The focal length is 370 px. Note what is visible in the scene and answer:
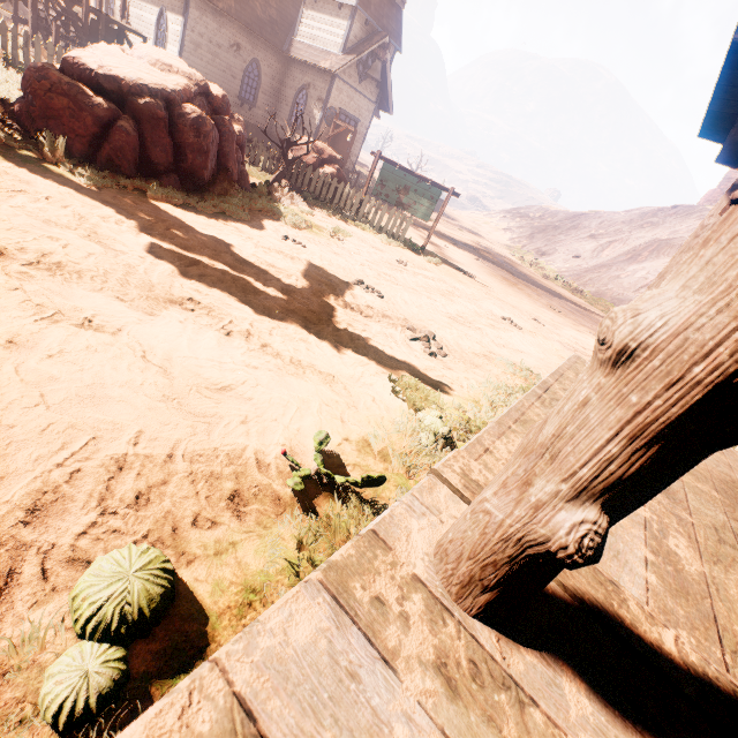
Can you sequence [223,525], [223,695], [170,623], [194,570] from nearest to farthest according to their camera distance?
[223,695]
[170,623]
[194,570]
[223,525]

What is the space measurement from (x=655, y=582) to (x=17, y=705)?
7.91 feet

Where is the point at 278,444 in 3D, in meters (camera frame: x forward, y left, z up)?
(2.67, 0.65, -0.55)

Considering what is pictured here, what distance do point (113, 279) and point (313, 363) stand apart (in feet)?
6.90

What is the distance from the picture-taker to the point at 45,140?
5.72 meters

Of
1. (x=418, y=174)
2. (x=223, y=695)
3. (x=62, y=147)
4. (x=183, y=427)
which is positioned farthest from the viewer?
(x=418, y=174)

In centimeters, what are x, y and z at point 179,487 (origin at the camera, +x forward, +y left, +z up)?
(208, 107, -67)

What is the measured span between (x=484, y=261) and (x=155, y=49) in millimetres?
17811

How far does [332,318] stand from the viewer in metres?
5.02

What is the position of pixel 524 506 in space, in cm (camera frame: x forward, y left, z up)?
(94, -39, -35)

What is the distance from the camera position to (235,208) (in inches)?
295

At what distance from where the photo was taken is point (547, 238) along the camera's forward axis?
5159 centimetres

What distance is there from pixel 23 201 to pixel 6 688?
4913mm

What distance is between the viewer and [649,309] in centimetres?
75

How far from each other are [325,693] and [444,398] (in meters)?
3.83

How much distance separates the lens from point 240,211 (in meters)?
7.50

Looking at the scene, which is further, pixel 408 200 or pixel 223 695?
pixel 408 200

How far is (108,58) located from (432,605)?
29.6 ft

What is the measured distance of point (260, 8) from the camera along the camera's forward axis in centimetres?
1977

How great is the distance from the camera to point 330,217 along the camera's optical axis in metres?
12.0

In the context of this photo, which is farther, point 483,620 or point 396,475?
point 396,475

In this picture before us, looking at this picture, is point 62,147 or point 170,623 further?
point 62,147

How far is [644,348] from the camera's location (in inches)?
29.4
